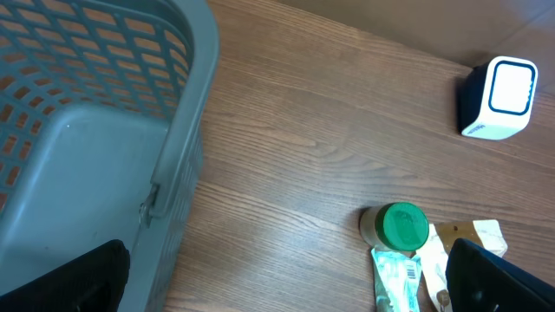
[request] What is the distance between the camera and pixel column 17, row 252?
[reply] 36.9 centimeters from the camera.
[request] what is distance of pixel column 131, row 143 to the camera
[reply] Roughly 42.1 centimeters from the viewpoint.
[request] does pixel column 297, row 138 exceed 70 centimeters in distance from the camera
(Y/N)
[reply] N
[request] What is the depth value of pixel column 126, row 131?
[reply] Roughly 42.4 centimeters.
